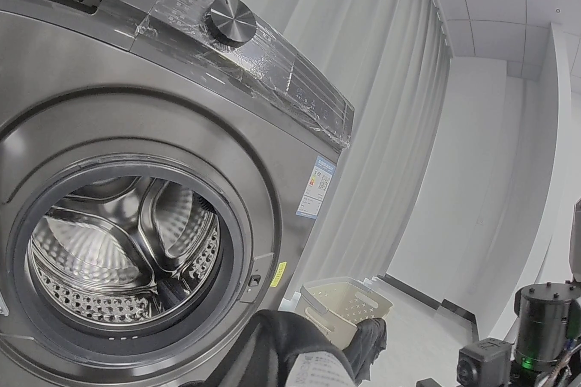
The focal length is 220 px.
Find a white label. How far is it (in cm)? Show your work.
Pixel: (324, 168)
Endpoints: (305, 216), (327, 160)
Apparent span = sqrt((327 - 305)**2 + (216 - 160)**2) = 60 px
Physical span ~ 11.6 cm
Depth = focal length * physical span / apparent span = 220 * 11.6 / 60 = 42.5 cm
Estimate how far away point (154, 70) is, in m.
0.188
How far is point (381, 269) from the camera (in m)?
2.170
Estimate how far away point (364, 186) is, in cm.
136.0
